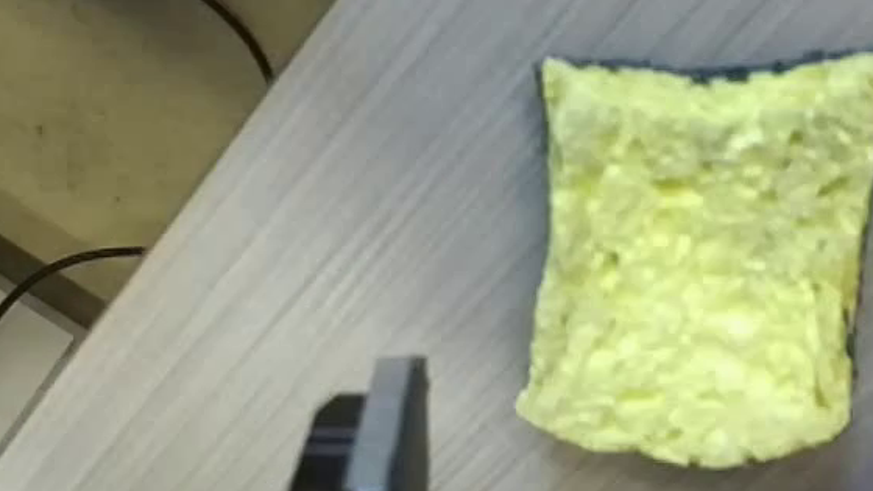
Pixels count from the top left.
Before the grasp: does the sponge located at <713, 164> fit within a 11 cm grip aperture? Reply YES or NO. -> YES
